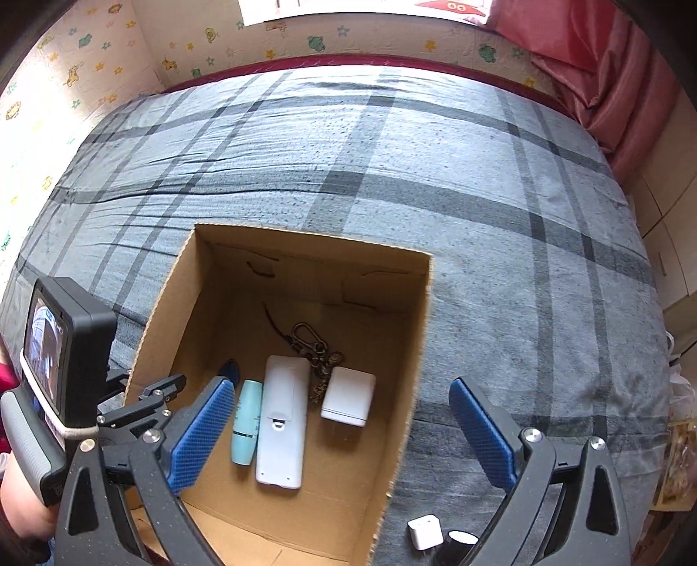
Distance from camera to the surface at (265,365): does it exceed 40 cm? no
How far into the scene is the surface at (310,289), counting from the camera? The z-distance from the camera to the surface at (310,289) is 28 cm.
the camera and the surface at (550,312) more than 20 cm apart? yes
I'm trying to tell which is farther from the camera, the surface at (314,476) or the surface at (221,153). Checking the surface at (314,476) against the surface at (221,153), the farther from the camera turns out to be the surface at (221,153).
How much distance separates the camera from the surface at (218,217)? The depth of the surface at (218,217) is 38 cm.
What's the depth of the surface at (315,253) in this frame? Along the camera's viewing axis, the surface at (315,253) is 22 cm out.
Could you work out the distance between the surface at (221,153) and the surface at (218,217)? From the surface at (221,153) to the surface at (218,217) it is 20 cm.
